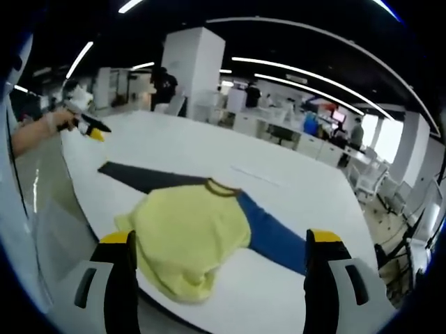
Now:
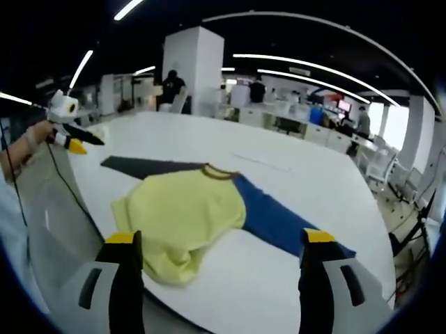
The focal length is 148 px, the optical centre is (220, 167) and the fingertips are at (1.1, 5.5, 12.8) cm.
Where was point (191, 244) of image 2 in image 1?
[205, 266]
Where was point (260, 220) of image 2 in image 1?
[264, 240]
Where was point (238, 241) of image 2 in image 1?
[246, 260]
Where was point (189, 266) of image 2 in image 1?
[205, 286]
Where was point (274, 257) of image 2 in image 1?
[279, 275]
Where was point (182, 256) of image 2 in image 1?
[198, 277]
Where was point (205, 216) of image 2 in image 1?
[214, 236]
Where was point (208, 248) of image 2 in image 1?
[219, 268]
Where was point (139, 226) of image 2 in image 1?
[148, 246]
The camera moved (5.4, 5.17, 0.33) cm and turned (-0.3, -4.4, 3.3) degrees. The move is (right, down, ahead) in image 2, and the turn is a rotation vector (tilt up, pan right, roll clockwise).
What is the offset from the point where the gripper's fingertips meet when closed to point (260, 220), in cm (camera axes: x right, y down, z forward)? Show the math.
In image 1: (264, 240)
Lens distortion: too large to triangulate
Depth by eye ≈ 32.9 cm
Right of the camera ≈ 9.6 cm
Down from the camera ≈ 12.8 cm
Offset = (right, down, depth) − fingertips = (9.6, 12.8, 32.9) − (1.1, 5.5, 12.8) = (8.5, 7.3, 20.1) cm
Would closing now pinch that exact spot? no
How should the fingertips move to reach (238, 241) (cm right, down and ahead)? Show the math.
In image 1: (246, 260)
Lens distortion: too large to triangulate
Depth by eye ≈ 28.1 cm
Right of the camera ≈ 3.9 cm
Down from the camera ≈ 15.4 cm
Offset = (right, down, depth) − fingertips = (3.9, 15.4, 28.1) − (1.1, 5.5, 12.8) = (2.8, 9.9, 15.3) cm
Would closing now pinch that exact spot? no
